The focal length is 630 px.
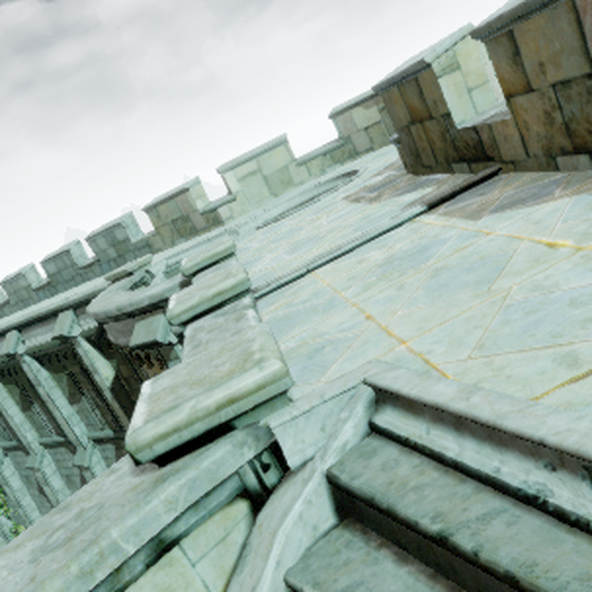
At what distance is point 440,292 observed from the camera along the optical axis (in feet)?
13.9

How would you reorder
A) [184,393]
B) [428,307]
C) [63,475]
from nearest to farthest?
[184,393]
[428,307]
[63,475]

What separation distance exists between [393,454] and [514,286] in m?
1.41

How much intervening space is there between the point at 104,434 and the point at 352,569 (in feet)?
62.9

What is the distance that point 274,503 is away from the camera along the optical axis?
10.4 feet

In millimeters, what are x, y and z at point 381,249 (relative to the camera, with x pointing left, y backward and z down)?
(-857, -6222, -449)

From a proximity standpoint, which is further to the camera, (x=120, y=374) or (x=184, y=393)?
(x=120, y=374)

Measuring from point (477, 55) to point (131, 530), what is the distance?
21.7 ft

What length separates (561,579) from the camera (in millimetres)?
1812

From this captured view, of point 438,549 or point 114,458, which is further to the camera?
point 114,458

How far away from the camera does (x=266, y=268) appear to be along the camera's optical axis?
829 cm

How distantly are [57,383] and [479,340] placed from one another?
2005cm

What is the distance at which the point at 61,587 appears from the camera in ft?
8.79

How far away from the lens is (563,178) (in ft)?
17.9

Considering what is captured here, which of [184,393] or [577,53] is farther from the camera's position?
[577,53]

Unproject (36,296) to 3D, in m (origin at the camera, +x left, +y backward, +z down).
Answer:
(10.72, -26.09, 0.07)

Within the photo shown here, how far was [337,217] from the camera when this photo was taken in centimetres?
954

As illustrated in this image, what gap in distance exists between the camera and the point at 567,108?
5.22 meters

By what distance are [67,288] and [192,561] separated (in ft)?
75.3

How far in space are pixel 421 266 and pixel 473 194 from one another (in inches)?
77.7

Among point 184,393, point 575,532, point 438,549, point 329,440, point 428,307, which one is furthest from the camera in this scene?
point 428,307

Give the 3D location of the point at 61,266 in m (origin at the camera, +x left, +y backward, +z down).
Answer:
(8.88, -24.03, -1.05)

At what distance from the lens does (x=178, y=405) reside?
3239 mm
